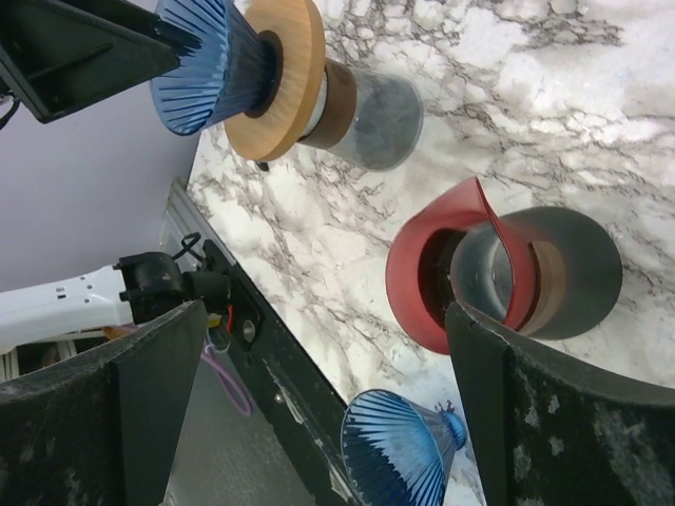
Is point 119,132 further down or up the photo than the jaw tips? up
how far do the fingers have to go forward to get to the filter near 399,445 around 1.8 centimetres
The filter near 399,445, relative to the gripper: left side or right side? right
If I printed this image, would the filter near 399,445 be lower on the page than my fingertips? yes
